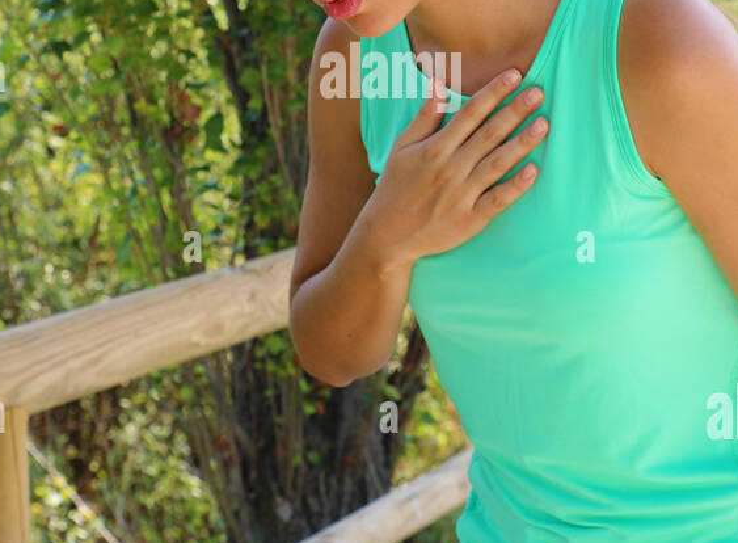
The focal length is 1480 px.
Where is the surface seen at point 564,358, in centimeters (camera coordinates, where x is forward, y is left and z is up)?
(137, -18, -8)

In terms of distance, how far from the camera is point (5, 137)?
6.21m

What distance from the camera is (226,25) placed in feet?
11.3

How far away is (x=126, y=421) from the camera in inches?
238

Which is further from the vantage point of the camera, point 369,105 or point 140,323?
point 140,323

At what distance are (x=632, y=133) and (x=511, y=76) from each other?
0.14 metres

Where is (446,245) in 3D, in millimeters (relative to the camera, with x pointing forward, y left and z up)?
(1422, -74, 25)

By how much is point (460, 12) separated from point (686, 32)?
11.7 inches

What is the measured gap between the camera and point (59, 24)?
3285mm

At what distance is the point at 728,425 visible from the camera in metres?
1.39

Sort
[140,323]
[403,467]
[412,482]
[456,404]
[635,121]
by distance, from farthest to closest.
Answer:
[403,467], [412,482], [140,323], [456,404], [635,121]

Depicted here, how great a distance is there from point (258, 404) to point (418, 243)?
2394mm

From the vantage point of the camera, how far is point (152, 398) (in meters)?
4.32

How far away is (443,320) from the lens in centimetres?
148

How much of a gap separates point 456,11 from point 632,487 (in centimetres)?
51

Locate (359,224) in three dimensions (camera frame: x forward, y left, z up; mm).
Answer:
(1528, 9, 48)

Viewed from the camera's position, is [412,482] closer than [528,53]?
No

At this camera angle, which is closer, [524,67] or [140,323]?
[524,67]

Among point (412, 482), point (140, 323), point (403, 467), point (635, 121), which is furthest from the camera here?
point (403, 467)

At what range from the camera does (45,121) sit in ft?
16.9

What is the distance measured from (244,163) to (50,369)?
3.47ft

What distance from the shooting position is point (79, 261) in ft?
19.8

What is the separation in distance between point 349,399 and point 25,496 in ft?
4.70
